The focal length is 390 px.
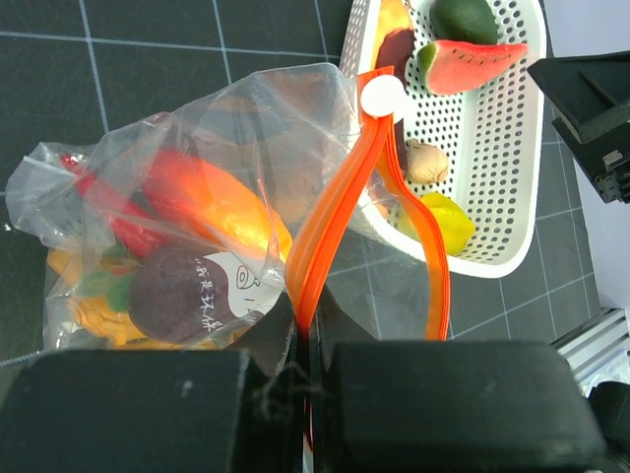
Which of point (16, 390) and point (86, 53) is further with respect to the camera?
point (86, 53)

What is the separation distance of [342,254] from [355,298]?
0.149 feet

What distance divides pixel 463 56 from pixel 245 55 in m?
0.225

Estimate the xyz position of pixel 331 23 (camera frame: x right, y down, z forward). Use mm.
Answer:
(16, -222, 396)

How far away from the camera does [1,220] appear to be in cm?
24.8

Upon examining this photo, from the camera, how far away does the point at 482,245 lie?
41.7 cm

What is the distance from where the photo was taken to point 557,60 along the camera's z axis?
0.266 metres

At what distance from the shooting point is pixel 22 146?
0.257 m

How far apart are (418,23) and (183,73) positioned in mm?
295

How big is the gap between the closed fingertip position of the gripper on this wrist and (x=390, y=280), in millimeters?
271

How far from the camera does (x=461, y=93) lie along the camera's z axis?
1.594ft

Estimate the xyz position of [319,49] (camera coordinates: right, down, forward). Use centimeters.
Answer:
(0.3, -18.9, 38.6)

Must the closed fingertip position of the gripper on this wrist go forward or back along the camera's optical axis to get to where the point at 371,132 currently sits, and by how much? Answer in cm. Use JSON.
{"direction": "back", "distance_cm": 3.7}

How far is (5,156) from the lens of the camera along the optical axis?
0.827ft

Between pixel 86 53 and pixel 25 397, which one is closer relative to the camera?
pixel 25 397

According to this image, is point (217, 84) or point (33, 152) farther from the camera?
point (217, 84)

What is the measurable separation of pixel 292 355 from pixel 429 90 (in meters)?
0.417

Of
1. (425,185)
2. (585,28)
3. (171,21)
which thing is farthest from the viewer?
(585,28)

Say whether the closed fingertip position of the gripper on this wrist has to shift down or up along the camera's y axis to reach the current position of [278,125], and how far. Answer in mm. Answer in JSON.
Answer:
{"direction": "up", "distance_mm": 106}

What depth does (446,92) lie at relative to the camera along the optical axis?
44.2 centimetres

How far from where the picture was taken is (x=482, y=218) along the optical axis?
1.433 ft

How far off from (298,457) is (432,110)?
447 millimetres

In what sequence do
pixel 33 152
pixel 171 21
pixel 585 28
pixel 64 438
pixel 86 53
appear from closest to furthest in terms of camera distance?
pixel 64 438
pixel 33 152
pixel 86 53
pixel 171 21
pixel 585 28

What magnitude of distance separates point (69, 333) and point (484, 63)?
1.537 feet

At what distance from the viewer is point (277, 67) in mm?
358

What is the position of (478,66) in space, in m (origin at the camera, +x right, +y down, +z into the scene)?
(0.182, -0.192, 0.428)

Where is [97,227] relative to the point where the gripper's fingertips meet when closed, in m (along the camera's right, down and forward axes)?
(-0.133, -0.025, 0.091)
